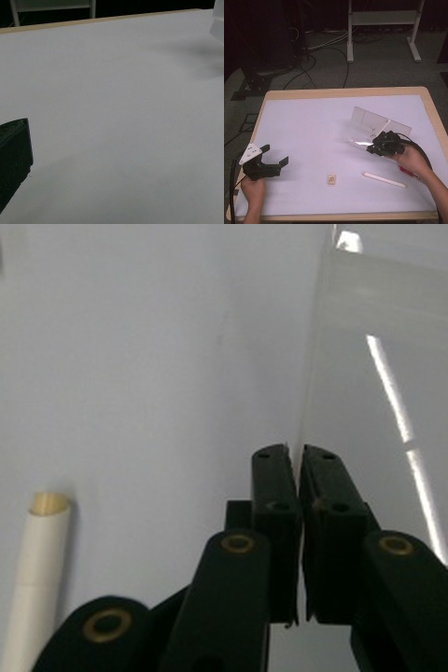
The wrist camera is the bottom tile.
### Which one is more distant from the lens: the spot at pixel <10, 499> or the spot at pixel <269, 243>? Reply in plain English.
Of the spot at pixel <10, 499> and the spot at pixel <269, 243>, the camera is farther from the spot at pixel <269, 243>.

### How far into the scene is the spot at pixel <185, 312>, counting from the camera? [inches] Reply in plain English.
The depth of the spot at pixel <185, 312> is 6.5 inches.

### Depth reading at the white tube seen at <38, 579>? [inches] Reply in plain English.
Along the camera's viewing axis, the white tube seen at <38, 579> is 5.0 inches out.

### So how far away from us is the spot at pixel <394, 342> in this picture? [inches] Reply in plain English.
Seen from the camera, the spot at pixel <394, 342> lies at a depth of 4.1 inches.

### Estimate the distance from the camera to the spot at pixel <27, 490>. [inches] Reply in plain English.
From where the picture was taken, the spot at pixel <27, 490> is about 5.7 inches away.

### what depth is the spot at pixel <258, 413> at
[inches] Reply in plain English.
The distance from the camera to the spot at pixel <258, 413> is 6.2 inches.

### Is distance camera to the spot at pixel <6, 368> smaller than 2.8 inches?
no

